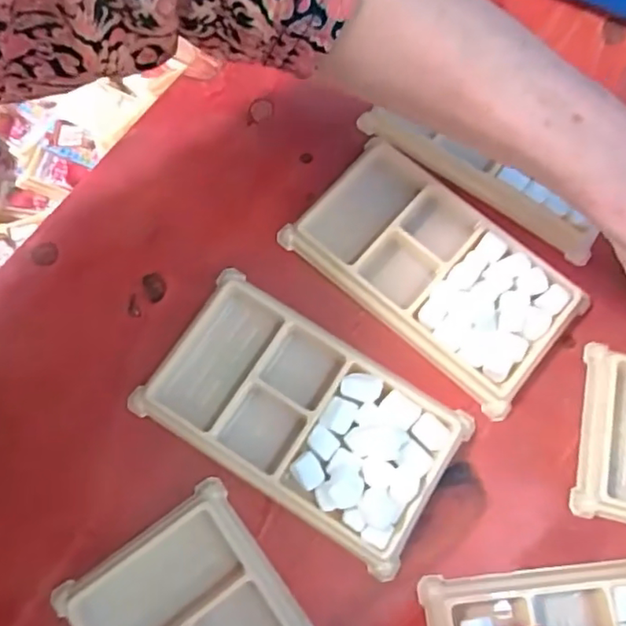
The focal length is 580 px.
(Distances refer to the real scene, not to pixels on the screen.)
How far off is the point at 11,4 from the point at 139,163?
13.5cm

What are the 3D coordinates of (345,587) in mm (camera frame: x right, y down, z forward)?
(14, 118, 251)

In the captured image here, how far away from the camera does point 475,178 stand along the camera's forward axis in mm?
304

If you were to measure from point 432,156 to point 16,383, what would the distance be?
23.2 cm

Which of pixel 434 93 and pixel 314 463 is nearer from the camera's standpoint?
pixel 434 93

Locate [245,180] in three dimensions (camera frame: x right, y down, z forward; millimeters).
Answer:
(-36, -70, 309)

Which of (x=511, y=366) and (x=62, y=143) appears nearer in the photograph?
(x=511, y=366)

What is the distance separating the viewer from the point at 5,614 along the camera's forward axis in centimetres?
24.0

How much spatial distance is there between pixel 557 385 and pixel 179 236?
201 millimetres

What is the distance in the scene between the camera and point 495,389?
0.27 m

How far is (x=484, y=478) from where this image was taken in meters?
0.27

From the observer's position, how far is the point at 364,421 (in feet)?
0.86

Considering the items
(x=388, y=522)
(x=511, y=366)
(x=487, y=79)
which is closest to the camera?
(x=487, y=79)

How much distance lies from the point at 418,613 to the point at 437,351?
113 millimetres

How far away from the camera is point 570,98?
200 mm

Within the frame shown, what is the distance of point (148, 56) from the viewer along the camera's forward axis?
232 millimetres

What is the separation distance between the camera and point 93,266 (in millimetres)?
286

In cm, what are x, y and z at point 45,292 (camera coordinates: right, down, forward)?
(-12.7, -1.0, 27.8)

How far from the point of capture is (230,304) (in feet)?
0.93

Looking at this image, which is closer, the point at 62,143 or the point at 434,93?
the point at 434,93

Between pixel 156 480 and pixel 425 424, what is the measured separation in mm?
123

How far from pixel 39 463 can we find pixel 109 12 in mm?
186

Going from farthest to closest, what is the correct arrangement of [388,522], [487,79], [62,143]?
[62,143]
[388,522]
[487,79]
